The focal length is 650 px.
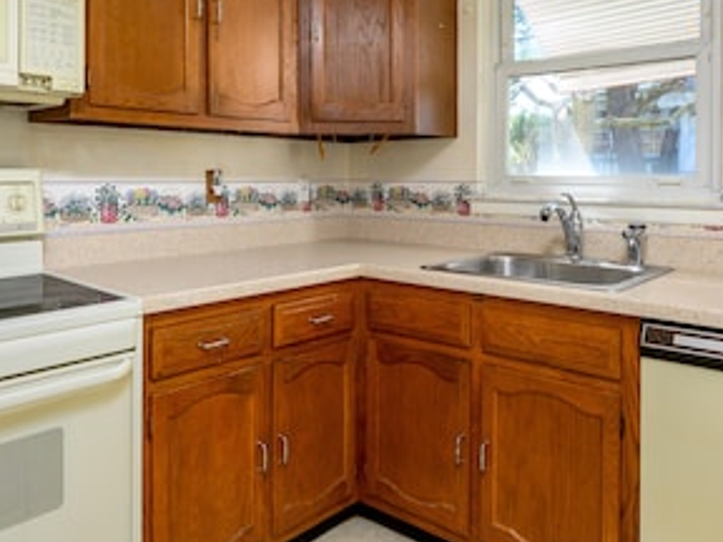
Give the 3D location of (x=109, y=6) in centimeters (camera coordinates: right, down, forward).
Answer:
(-73, -77, 178)

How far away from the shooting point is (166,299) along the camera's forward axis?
5.42 feet

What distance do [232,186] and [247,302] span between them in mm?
828

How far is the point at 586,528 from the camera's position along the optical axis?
1800mm

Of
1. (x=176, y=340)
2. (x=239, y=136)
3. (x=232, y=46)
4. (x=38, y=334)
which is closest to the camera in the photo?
(x=38, y=334)

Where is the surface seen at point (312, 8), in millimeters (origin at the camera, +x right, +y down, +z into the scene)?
(-184, -990, 2312)

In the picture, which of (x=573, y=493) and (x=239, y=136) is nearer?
(x=573, y=493)

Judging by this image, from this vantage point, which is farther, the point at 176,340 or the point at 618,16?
the point at 618,16

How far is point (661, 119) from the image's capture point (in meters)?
2.20

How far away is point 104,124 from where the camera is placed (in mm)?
2039

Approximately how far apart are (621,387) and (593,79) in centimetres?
123

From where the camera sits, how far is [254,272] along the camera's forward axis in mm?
1982

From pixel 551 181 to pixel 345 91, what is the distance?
0.85 metres

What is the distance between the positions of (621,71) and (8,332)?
2083mm

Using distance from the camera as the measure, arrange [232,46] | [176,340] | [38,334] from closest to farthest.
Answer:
[38,334] → [176,340] → [232,46]

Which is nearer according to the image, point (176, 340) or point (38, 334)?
point (38, 334)

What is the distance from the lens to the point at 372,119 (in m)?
2.40

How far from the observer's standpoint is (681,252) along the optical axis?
210 cm

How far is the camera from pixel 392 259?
2272 mm

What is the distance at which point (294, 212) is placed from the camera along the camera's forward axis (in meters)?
2.81

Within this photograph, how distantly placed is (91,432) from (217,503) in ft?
1.59

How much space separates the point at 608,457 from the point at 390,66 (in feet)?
4.88

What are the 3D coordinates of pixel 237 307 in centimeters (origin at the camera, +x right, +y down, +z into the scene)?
(-35, 9, 184)
